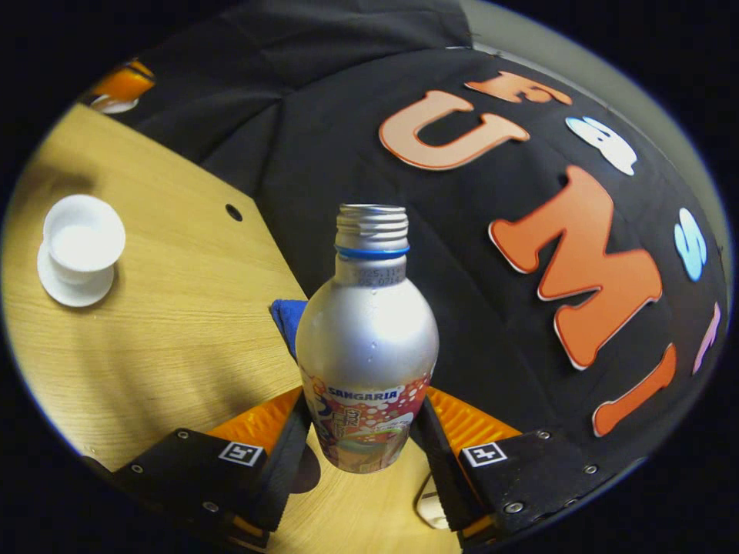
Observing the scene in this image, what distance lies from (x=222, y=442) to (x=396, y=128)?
535 mm

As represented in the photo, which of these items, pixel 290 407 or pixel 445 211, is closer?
pixel 290 407

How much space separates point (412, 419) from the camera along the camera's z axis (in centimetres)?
10.2

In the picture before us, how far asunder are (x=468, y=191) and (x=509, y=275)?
162mm

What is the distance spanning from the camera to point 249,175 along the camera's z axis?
0.497 metres

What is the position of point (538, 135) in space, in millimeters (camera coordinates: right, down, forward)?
(333, -318, 317)

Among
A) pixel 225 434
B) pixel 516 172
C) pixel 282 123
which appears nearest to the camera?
pixel 225 434

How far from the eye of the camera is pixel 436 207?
372 millimetres

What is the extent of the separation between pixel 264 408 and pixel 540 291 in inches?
15.67

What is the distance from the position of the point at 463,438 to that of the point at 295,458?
0.072 m

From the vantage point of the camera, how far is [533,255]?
0.326 meters

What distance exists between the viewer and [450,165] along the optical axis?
362 mm

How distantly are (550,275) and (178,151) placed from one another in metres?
0.839

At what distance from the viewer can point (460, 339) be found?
1.207ft

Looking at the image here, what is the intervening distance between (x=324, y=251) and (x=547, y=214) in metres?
0.403

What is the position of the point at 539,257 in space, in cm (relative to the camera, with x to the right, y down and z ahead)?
(26.8, -3.7, 32.2)

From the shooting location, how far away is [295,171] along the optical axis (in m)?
0.462

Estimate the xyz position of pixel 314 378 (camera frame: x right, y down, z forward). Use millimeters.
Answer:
(-21, 45, 86)

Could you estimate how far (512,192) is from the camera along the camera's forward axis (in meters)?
0.324

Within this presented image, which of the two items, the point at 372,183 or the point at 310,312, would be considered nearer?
the point at 310,312

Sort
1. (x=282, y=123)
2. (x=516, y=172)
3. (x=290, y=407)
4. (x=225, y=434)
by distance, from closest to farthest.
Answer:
(x=225, y=434)
(x=290, y=407)
(x=516, y=172)
(x=282, y=123)

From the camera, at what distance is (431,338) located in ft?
0.299

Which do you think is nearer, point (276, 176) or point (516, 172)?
point (516, 172)
